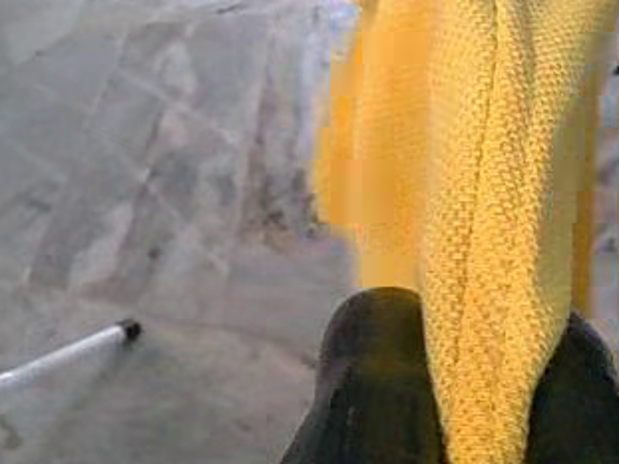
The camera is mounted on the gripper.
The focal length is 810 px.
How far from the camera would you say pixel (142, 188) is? 1306mm.
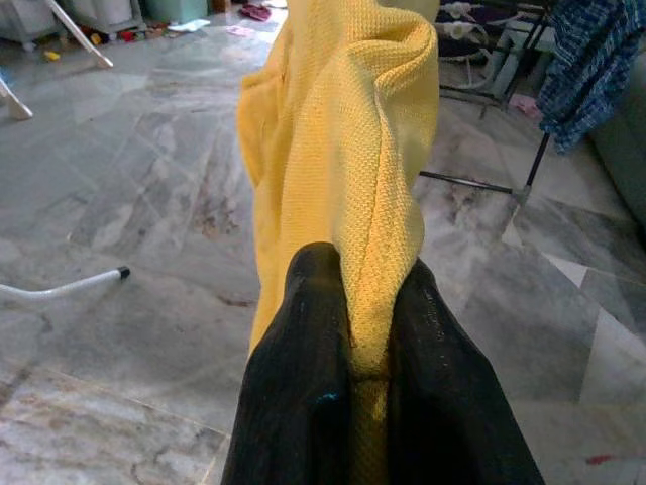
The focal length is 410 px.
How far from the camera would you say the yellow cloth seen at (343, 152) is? 86mm.
